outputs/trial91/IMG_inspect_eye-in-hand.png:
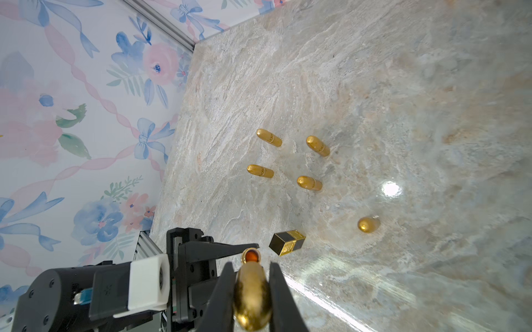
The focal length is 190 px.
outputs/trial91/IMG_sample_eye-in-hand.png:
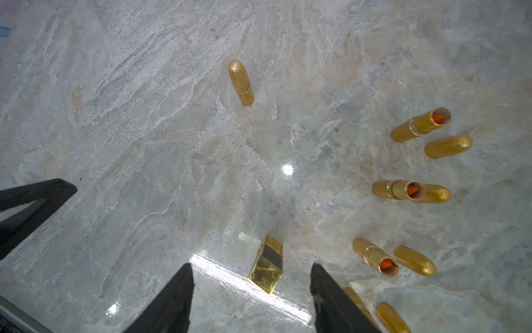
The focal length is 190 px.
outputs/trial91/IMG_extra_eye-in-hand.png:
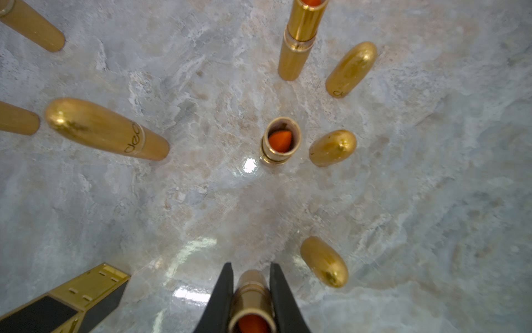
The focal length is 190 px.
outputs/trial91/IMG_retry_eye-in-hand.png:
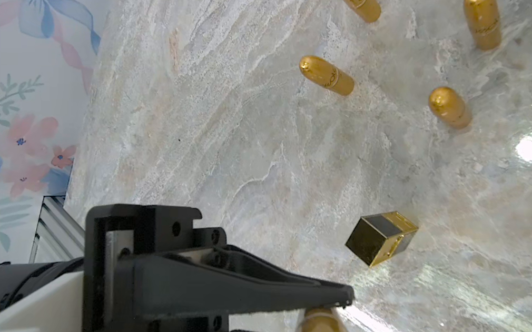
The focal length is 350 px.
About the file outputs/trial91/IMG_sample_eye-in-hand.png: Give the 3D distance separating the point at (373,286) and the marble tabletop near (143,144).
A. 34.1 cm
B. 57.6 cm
A

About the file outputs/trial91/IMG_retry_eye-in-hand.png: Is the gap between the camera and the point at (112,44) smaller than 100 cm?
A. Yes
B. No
A

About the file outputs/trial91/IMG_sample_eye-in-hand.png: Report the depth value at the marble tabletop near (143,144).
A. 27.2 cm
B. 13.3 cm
A

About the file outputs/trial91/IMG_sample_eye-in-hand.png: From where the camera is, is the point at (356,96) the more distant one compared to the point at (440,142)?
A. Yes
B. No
A

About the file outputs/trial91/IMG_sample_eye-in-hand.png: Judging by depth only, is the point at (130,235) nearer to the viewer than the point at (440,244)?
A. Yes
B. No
B

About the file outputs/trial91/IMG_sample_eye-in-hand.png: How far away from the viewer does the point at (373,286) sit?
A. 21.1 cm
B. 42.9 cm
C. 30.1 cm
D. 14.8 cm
A

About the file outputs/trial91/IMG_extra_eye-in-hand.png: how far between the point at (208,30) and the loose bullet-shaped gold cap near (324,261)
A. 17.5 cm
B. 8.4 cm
A

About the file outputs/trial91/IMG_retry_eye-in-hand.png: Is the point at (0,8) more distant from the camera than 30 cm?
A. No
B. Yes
B

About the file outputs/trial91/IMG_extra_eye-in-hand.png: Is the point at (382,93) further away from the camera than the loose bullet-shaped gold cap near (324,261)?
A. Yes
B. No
A

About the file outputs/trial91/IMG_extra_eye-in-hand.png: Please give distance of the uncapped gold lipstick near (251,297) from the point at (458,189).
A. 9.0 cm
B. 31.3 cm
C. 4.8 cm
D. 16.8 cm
D

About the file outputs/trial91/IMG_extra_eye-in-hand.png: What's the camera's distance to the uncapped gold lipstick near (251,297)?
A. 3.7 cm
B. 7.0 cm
B

